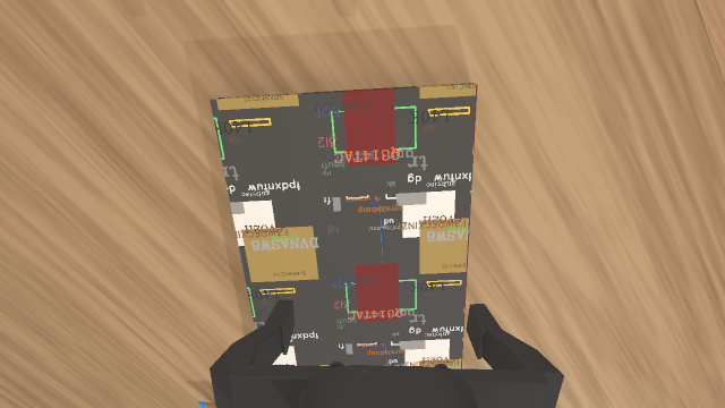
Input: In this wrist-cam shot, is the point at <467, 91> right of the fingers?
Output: Yes
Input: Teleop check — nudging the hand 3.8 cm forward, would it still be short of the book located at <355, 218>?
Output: Yes
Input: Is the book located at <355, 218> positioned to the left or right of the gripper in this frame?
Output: left
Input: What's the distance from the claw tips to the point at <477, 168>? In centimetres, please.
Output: 10.0
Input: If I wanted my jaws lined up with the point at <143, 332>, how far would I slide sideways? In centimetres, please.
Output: 15.9 to the left
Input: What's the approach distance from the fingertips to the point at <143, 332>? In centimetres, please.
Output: 6.0
